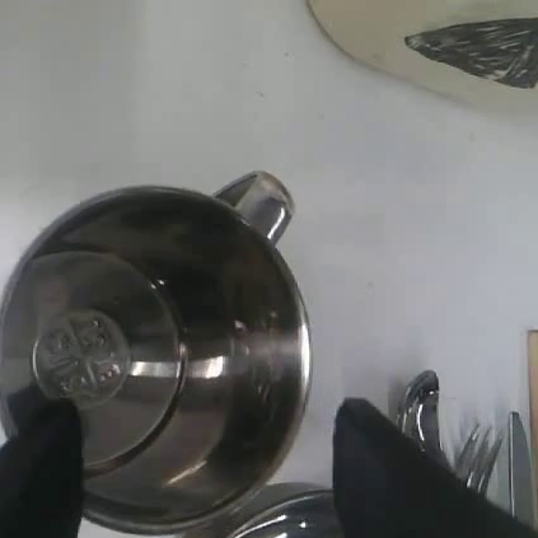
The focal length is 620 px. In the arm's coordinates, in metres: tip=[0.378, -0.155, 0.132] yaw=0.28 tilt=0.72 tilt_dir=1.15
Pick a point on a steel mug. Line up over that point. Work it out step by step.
Steel mug: at (157, 351)
Going straight down, the gripper lands at: (39, 415)
Offset right in the image: about 0.037 m
Offset up in the image: about 0.023 m
Image right, in the arm's axes = (cos(yaw), sin(yaw)) = (cos(0.28), sin(0.28)) = (0.961, 0.276)
Image up, in the arm's axes = (-sin(yaw), cos(yaw)) = (-0.276, 0.961)
Move = offset right * image right + offset up * image up = 0.037 * (0.961, 0.276) + 0.023 * (-0.276, 0.961) = (0.029, 0.032) m
Target = tip + move = (0.378, -0.155) + (0.029, 0.032) = (0.407, -0.123) m
Length of the move = sqrt(0.029^2 + 0.032^2) = 0.043 m
Lined up already (within 0.02 m)? 0.043 >= 0.02, so no
